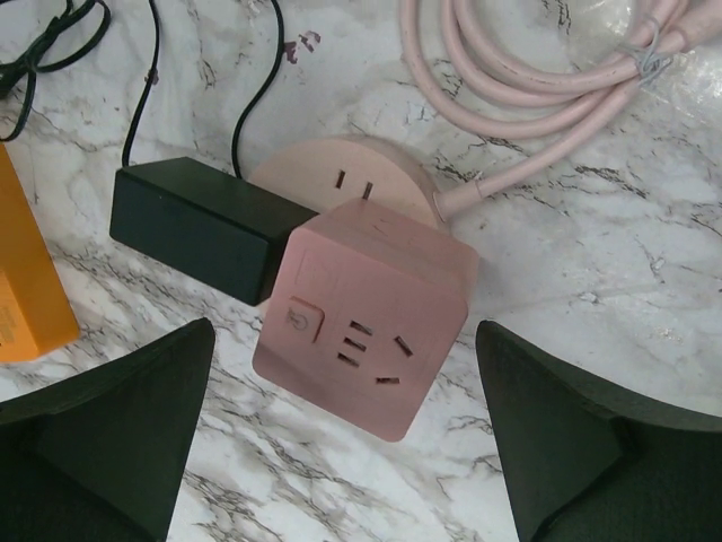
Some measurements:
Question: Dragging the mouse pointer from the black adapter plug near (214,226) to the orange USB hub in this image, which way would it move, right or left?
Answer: Left

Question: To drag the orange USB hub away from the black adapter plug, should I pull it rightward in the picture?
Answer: No

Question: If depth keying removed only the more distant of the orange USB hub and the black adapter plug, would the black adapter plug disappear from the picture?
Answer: No

